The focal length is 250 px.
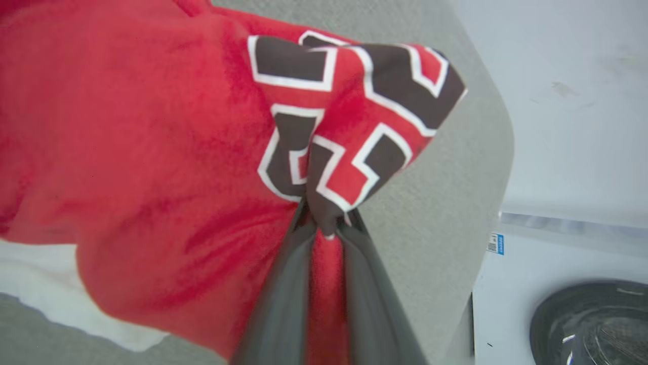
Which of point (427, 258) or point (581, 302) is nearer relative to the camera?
point (427, 258)

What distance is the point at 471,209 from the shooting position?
0.918 ft

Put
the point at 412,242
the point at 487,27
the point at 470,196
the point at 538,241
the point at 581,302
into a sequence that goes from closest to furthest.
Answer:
the point at 412,242 < the point at 470,196 < the point at 487,27 < the point at 581,302 < the point at 538,241

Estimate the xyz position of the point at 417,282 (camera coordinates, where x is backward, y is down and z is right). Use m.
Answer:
(-0.241, 0.101, 0.094)

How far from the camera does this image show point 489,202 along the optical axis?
302 millimetres

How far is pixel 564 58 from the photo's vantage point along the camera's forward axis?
426 millimetres

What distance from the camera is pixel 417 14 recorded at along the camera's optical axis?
0.732 feet

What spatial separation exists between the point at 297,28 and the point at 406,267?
0.22 metres

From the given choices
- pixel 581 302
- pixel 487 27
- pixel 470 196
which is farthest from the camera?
pixel 581 302

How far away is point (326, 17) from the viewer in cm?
17.2

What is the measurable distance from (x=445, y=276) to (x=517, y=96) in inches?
19.60

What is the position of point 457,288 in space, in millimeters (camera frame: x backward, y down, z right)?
(-280, 126, 156)

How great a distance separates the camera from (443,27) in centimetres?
24.5

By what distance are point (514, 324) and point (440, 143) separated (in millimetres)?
799

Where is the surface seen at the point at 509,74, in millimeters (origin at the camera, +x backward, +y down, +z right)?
(-506, -222, 393)

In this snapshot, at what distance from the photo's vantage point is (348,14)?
0.595 ft

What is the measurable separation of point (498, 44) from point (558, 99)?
17.7 centimetres

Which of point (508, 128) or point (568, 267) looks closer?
point (508, 128)

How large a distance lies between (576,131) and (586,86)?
0.424 feet

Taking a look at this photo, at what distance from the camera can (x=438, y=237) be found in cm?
25.2

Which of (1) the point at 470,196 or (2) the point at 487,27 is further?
(2) the point at 487,27

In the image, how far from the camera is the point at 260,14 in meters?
0.15

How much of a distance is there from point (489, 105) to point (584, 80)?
33.5 centimetres
